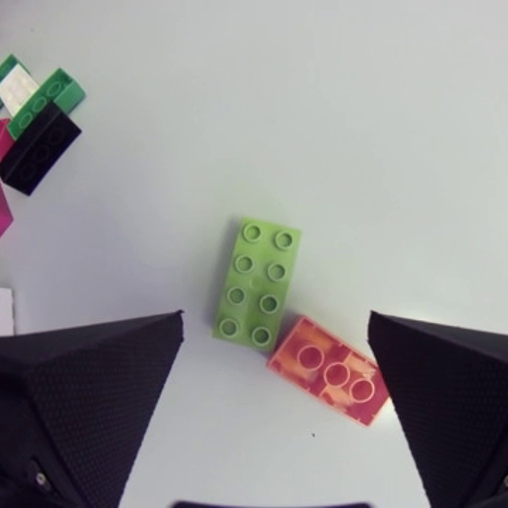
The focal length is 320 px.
[request] Okay, and how long is the lime brick seen at (257,282)? Roughly is fine.
[reply] 62 mm.
[request] Looking at the lime brick seen at (257,282), how wide is it? Roughly is fine.
[reply] 31 mm.
[request] In this picture, how far from the camera is the orange brick seen at (332,369)? Roughly is fine.
[reply] 147 mm.
[request] Estimate the camera's range to the lime brick seen at (257,282). Roughly is fine.
[reply] 154 mm.
